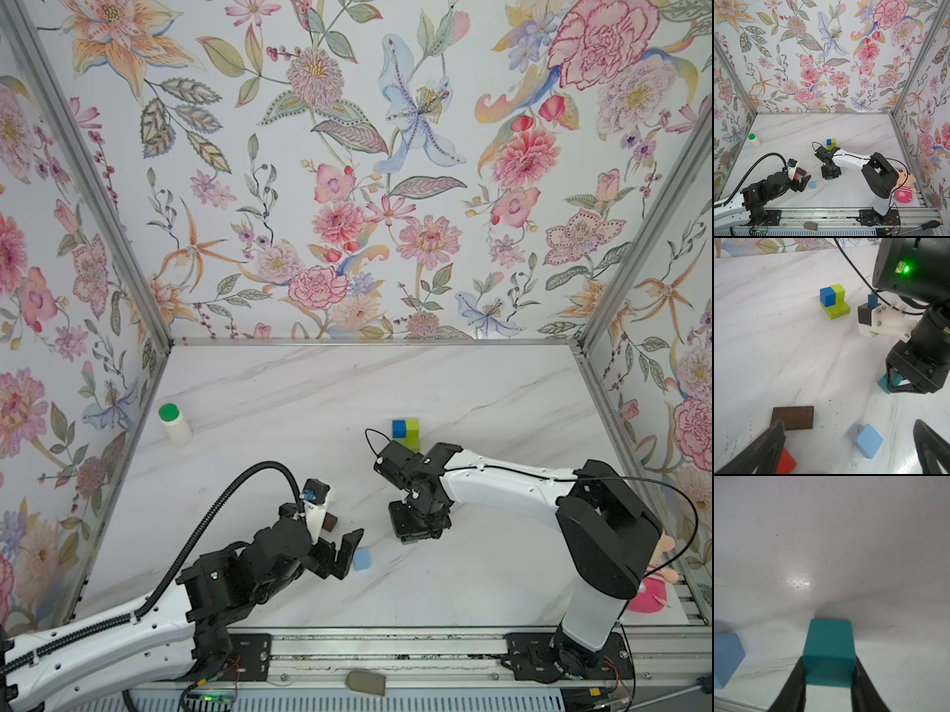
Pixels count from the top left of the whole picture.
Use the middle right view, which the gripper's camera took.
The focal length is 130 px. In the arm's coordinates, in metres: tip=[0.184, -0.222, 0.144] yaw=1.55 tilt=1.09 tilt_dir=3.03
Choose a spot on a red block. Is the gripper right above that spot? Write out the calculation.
Red block: at (786, 463)
Where the gripper would land: (833, 442)
Gap right in the image ~ -0.061 m
Gap up in the image ~ -0.021 m
Image right, in the arm's axes = (cos(yaw), sin(yaw)) = (cos(1.55), sin(1.55)) = (0.021, 1.000)
Image up, in the arm's axes = (-sin(yaw), cos(yaw)) = (-1.000, 0.021)
Move = gap right * image right + gap up * image up = -0.061 * (0.021, 1.000) + (-0.021) * (-1.000, 0.021) = (0.020, -0.061) m
Goal = tip + move = (0.184, -0.222) + (0.020, -0.061) = (0.204, -0.283) m
Length of the move = sqrt(0.020**2 + (-0.061)**2) = 0.064 m
Lined up (within 0.02 m)? 0.064 >= 0.02, so no
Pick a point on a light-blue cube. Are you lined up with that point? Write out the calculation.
Light-blue cube: at (867, 440)
Where the gripper would land: (833, 442)
Gap right in the image ~ 0.046 m
Gap up in the image ~ 0.001 m
Image right, in the arm's axes = (cos(yaw), sin(yaw)) = (cos(1.55), sin(1.55)) = (0.021, 1.000)
Image up, in the arm's axes = (-sin(yaw), cos(yaw)) = (-1.000, 0.021)
Move = gap right * image right + gap up * image up = 0.046 * (0.021, 1.000) + 0.001 * (-1.000, 0.021) = (0.000, 0.046) m
Goal = tip + move = (0.184, -0.222) + (0.000, 0.046) = (0.184, -0.176) m
Length of the move = sqrt(0.000**2 + 0.046**2) = 0.046 m
Lined up (within 0.02 m)? 0.046 >= 0.02, so no
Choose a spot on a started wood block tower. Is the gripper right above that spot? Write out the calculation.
Started wood block tower: at (834, 300)
Where the gripper would land: (833, 442)
Gap right in the image ~ -0.015 m
Gap up in the image ~ 0.287 m
Image right, in the arm's axes = (cos(yaw), sin(yaw)) = (cos(1.55), sin(1.55)) = (0.021, 1.000)
Image up, in the arm's axes = (-sin(yaw), cos(yaw)) = (-1.000, 0.021)
Move = gap right * image right + gap up * image up = -0.015 * (0.021, 1.000) + 0.287 * (-1.000, 0.021) = (-0.287, -0.009) m
Goal = tip + move = (0.184, -0.222) + (-0.287, -0.009) = (-0.103, -0.231) m
Length of the move = sqrt((-0.287)**2 + (-0.009)**2) = 0.287 m
Lined up (within 0.02 m)? 0.287 >= 0.02, so no
